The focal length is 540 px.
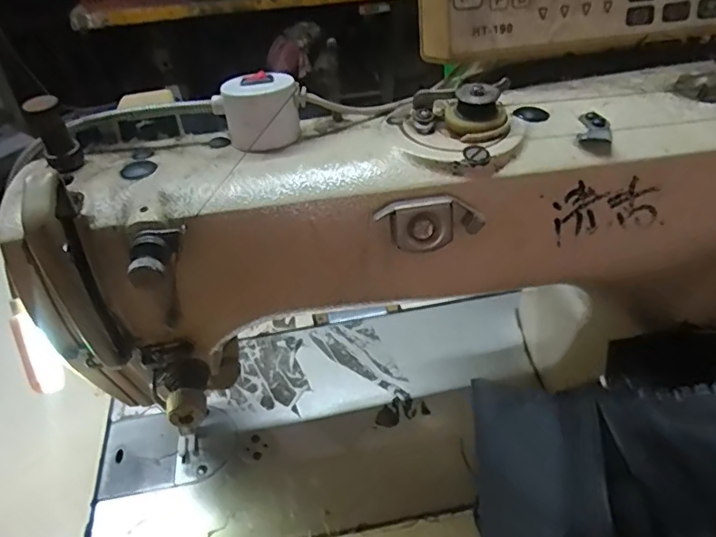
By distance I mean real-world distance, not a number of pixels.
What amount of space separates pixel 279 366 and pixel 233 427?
2.47 inches

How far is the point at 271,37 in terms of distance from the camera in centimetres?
148.6

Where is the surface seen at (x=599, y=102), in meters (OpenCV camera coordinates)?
(0.118, -0.082, 0.267)

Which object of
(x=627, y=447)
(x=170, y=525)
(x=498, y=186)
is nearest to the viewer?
(x=627, y=447)

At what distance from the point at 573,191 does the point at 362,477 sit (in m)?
0.238

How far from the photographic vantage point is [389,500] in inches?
14.31

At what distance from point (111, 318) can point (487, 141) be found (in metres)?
0.193

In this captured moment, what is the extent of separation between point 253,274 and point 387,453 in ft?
0.677

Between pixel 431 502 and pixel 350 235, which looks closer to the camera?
pixel 350 235

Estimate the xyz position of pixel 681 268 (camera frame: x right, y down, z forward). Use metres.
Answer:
(0.167, 0.000, 0.286)

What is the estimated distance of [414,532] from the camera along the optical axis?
0.351 meters

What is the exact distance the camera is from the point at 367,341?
1.517 ft

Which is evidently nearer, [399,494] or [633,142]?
[633,142]

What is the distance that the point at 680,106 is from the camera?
26.4 cm

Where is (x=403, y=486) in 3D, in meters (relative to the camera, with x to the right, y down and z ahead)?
(0.030, 0.146, 0.369)

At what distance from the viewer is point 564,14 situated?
0.294m

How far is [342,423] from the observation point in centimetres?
40.6

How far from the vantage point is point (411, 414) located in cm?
41.0

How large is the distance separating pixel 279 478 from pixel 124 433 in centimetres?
13.0

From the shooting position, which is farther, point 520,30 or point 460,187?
point 520,30

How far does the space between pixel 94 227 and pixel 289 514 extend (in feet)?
0.777

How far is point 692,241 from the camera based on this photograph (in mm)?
276

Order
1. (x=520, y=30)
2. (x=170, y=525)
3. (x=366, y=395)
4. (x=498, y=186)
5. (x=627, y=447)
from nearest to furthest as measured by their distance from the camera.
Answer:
(x=627, y=447), (x=498, y=186), (x=520, y=30), (x=170, y=525), (x=366, y=395)
